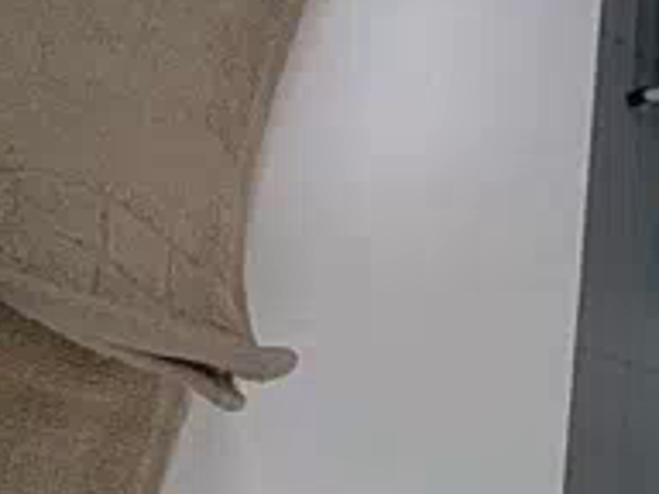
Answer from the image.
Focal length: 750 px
Input: Is the camera more than 0.7 m away from the folded brown towel at pixel (x=60, y=42)?
Output: no
Input: please estimate depth for the white table at pixel (x=420, y=228)
Measure in metres.
Output: 0.403
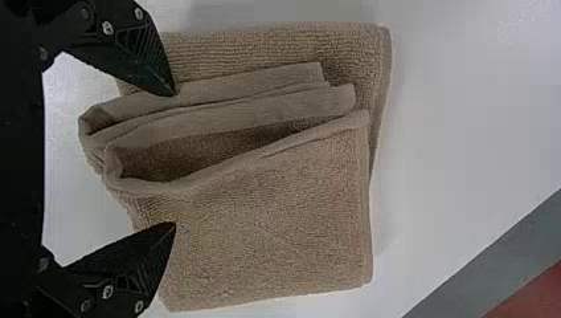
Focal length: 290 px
Input: Is the camera more than 0.089 m away from the towel at pixel (x=278, y=224)?
Output: yes
Input: please estimate depth for the point at (x=246, y=74)
Measure in metres.
Output: 0.184
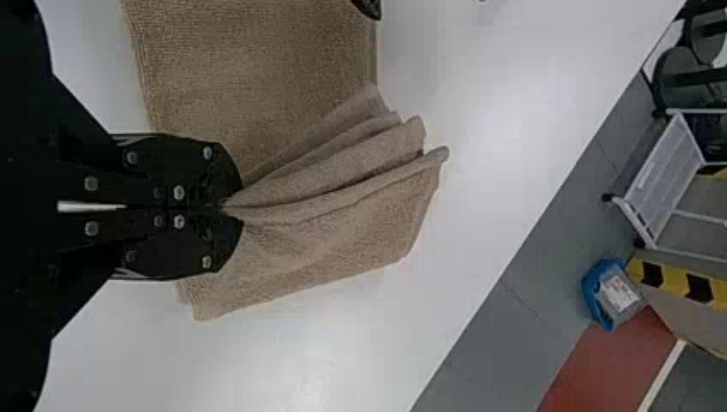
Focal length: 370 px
Input: Is the camera more than 0.2 m away from the point at (x=144, y=309)?
Output: yes
Input: please estimate depth for the point at (x=66, y=357)
Measure in metres.
Output: 0.269
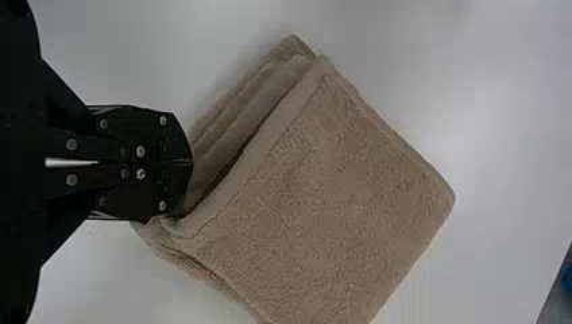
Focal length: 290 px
Input: Is the camera more than 0.4 m away from the towel at pixel (x=324, y=196)?
Output: no
Input: please estimate depth for the point at (x=537, y=203)
Measure in metres.
Output: 0.334
